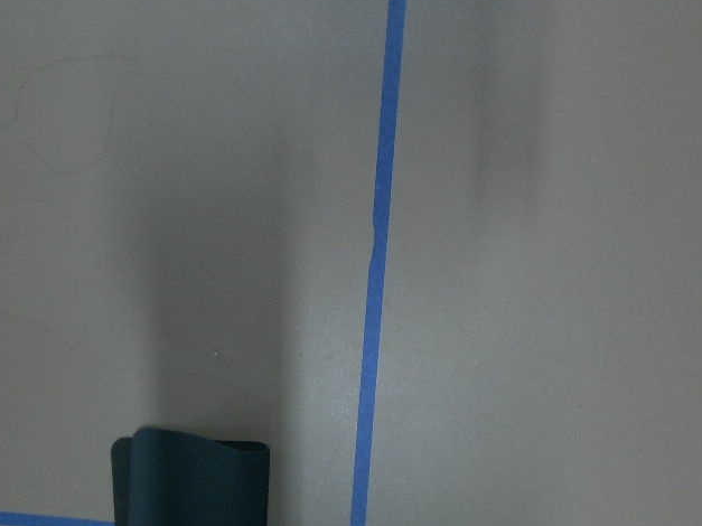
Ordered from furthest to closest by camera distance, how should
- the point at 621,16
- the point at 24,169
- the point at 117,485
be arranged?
the point at 117,485 → the point at 24,169 → the point at 621,16

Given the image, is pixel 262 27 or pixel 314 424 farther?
pixel 314 424

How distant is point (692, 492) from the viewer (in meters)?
0.337

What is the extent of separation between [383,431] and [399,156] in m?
0.177

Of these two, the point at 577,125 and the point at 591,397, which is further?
the point at 591,397

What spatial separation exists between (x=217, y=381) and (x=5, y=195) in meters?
0.179

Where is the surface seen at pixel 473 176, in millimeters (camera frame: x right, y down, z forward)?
(74, -53, 315)

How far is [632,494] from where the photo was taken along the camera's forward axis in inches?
13.31

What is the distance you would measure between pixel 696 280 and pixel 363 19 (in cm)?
25.9

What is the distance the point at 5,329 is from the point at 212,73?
214mm

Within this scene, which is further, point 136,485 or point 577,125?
point 136,485

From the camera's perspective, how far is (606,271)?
1.049ft

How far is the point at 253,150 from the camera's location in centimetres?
31.7

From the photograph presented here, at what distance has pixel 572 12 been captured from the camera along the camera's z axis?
301 millimetres

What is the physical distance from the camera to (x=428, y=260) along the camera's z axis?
32.2 cm

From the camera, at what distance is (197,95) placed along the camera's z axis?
31.3 centimetres

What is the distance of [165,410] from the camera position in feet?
1.115

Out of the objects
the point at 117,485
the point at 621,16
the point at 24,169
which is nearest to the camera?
the point at 621,16

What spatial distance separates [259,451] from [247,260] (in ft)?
0.402

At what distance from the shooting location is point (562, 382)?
1.082 feet

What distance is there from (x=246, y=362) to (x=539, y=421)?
0.192 m

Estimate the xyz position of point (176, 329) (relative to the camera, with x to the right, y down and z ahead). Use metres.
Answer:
(-0.113, 0.043, 0.333)

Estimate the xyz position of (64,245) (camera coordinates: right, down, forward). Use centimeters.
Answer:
(-18.3, -1.1, 32.8)
